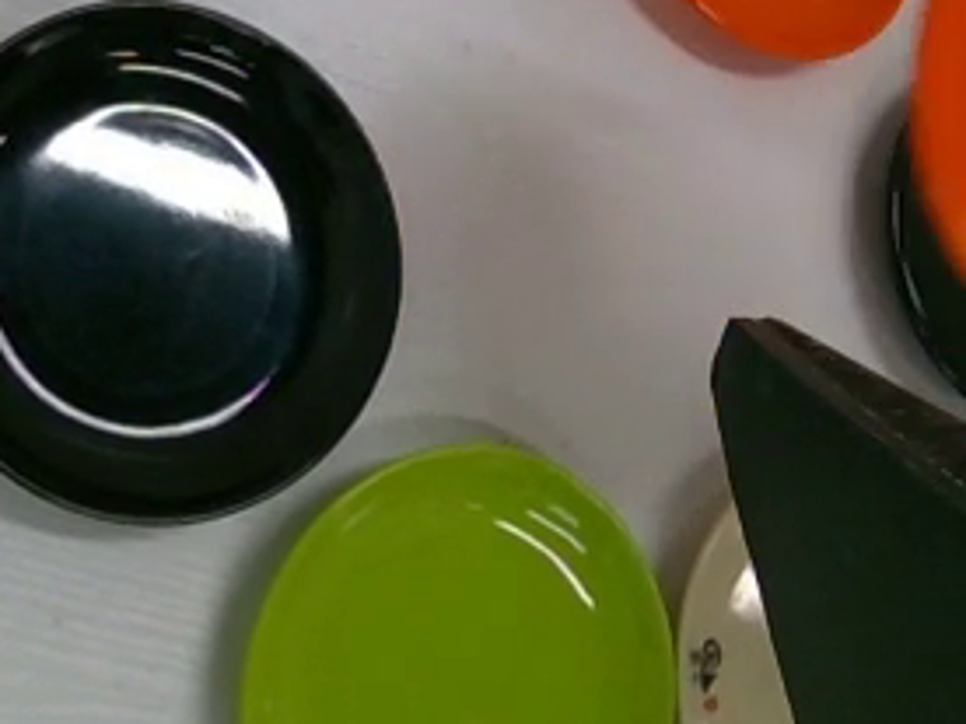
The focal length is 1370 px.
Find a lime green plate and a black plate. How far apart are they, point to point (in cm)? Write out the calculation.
Lime green plate: at (463, 666), depth ≈ 42.2 cm
Black plate: at (152, 264), depth ≈ 40.0 cm
Difference across the image ≈ 15.6 cm
Depth difference = 42.2 - 40.0 = 2.2 cm
Straight-line distance = √(difference across the image² + depth difference²) = √(15.6² + 2.2²) = 15.8 cm
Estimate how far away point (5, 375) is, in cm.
37.2
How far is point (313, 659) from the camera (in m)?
0.40
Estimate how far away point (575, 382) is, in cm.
46.2
